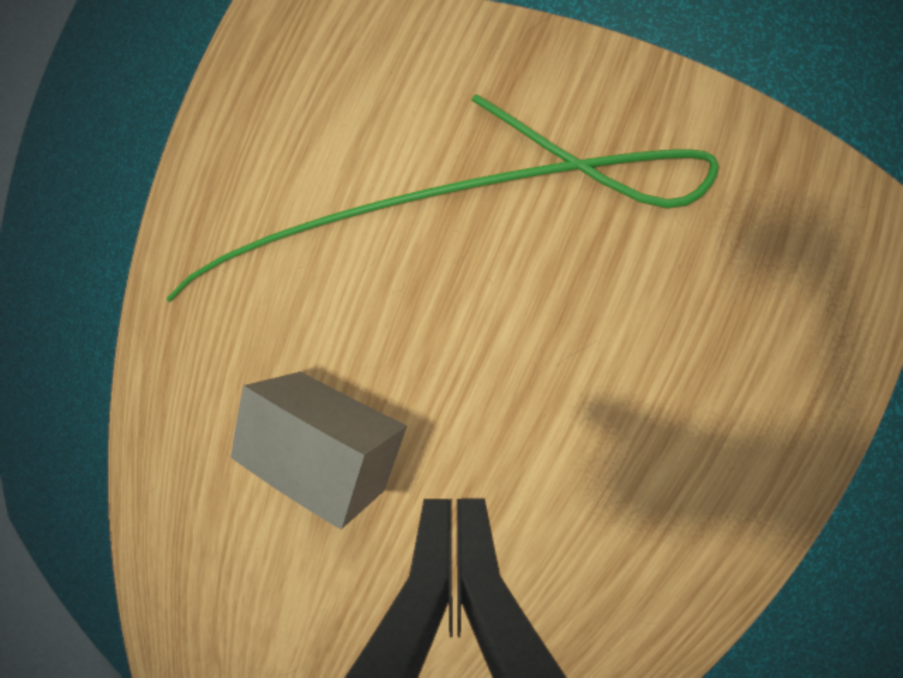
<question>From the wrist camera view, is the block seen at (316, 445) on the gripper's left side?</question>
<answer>Yes.</answer>
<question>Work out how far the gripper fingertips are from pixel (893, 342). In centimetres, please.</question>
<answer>23.8</answer>
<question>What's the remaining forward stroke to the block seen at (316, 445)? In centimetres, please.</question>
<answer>6.6</answer>
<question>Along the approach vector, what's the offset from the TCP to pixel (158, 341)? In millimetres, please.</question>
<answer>172</answer>
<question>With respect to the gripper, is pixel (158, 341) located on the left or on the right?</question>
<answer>left</answer>
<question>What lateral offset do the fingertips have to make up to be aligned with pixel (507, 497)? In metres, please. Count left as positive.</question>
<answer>-0.028</answer>
